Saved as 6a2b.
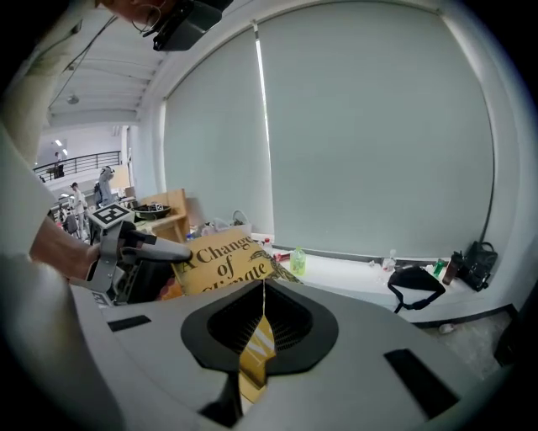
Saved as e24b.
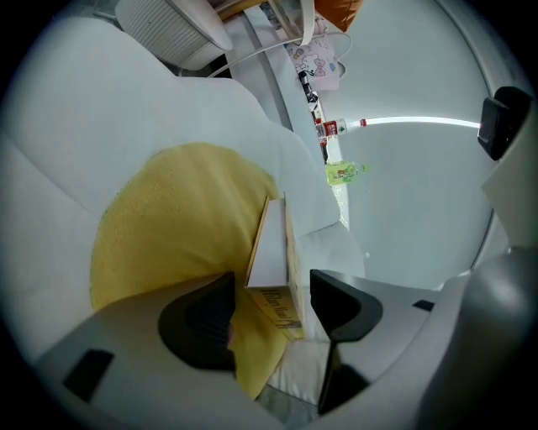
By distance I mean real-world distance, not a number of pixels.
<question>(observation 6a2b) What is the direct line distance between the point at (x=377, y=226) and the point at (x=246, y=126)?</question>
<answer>1087 millimetres</answer>
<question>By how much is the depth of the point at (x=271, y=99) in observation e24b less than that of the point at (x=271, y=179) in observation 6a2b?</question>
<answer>389 millimetres</answer>
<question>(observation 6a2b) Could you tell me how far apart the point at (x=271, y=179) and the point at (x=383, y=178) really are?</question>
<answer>668 millimetres</answer>
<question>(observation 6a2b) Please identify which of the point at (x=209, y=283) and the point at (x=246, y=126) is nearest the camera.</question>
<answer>the point at (x=209, y=283)</answer>
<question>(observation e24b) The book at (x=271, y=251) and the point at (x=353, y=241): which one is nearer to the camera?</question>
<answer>the book at (x=271, y=251)</answer>
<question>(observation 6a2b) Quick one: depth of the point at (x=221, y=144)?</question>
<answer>954 millimetres</answer>
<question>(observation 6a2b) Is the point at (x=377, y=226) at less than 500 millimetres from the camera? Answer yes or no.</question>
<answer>no</answer>
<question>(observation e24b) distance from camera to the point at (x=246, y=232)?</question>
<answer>110 millimetres</answer>
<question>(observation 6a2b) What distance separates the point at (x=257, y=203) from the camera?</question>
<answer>957 millimetres</answer>
